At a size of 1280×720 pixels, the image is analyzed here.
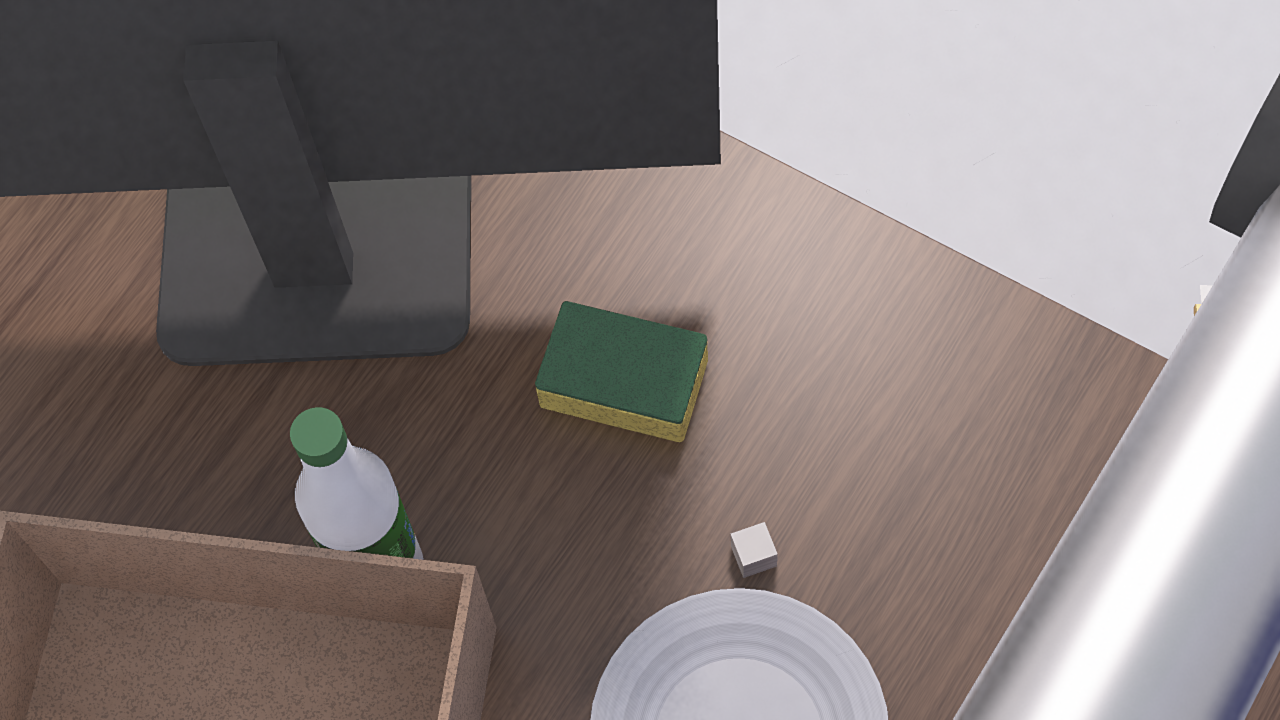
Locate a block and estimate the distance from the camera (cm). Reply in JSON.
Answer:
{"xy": [754, 549], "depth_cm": 140.0}

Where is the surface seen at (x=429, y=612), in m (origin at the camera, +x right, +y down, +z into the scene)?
(-0.135, 0.162, 1.381)

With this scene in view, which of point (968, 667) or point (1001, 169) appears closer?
point (968, 667)

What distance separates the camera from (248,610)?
4.659 ft

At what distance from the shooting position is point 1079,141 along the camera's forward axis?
2285 millimetres

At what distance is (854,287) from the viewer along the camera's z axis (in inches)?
59.21

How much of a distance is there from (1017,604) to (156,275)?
64.4cm

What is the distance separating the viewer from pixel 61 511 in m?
1.46

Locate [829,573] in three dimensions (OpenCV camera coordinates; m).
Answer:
(0.125, 0.141, 1.416)

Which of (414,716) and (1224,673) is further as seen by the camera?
(414,716)

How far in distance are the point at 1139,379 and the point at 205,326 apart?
0.65 metres

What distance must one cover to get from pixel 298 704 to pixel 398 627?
0.08 m

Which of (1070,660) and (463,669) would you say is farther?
(463,669)

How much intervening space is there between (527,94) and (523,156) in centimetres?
7.6

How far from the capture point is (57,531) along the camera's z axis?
133.4cm

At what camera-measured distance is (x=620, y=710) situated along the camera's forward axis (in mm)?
1367

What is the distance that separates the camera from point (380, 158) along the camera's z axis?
1.41m

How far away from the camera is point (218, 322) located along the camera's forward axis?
4.933ft

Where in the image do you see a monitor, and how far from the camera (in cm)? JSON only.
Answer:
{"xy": [339, 119], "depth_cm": 136.3}
